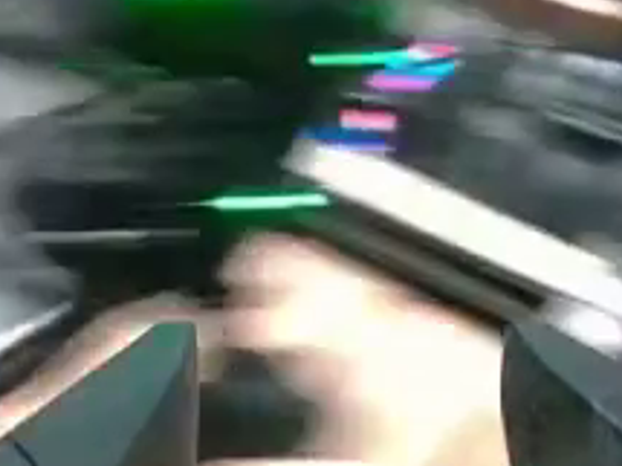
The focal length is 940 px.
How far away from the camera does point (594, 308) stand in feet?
2.654

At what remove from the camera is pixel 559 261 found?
88.3 centimetres

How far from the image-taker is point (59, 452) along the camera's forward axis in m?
0.071

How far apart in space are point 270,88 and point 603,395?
0.735 ft

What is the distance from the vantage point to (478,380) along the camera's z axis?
0.729 metres

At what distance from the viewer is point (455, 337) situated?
77.0 cm

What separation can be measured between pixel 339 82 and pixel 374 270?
526 millimetres

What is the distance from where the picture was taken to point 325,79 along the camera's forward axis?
307mm

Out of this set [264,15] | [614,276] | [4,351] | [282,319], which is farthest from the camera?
[614,276]

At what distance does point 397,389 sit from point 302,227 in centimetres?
19.5

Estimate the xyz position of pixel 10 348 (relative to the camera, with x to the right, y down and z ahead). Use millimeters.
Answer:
(-208, 80, 642)

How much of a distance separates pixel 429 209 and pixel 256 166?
630 mm

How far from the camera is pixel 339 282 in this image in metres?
0.802

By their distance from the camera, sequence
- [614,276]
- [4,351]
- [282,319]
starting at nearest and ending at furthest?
[4,351] → [282,319] → [614,276]

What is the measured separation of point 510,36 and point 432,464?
1208 mm

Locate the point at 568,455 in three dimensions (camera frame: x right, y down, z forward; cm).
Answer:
(2.4, 2.1, 8.9)

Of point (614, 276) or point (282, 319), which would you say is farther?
point (614, 276)

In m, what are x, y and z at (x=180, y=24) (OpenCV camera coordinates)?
(-0.038, -0.060, 0.266)

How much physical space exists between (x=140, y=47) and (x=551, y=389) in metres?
0.206

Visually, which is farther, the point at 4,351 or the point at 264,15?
the point at 4,351

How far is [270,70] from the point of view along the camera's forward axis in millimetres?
294

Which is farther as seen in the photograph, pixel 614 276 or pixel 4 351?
pixel 614 276

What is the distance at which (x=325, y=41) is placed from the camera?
0.297 meters
